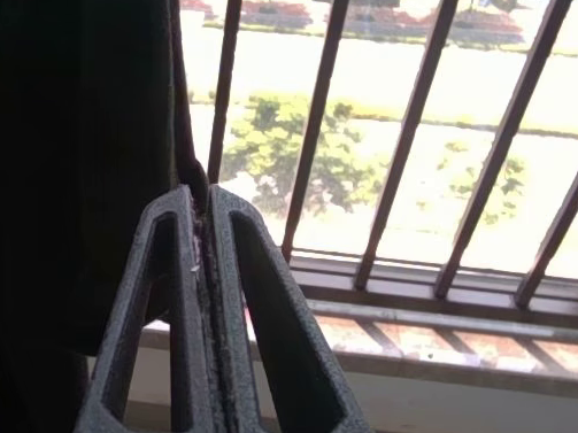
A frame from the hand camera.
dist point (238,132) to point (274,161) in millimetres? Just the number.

74

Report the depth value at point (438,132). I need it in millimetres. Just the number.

1103

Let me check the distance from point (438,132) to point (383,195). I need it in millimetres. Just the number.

116

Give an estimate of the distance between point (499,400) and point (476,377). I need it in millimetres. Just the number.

73

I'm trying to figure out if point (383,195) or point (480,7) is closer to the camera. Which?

point (480,7)

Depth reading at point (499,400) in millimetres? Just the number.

1256

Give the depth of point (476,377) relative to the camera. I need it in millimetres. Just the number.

1217

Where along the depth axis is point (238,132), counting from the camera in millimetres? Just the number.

1087

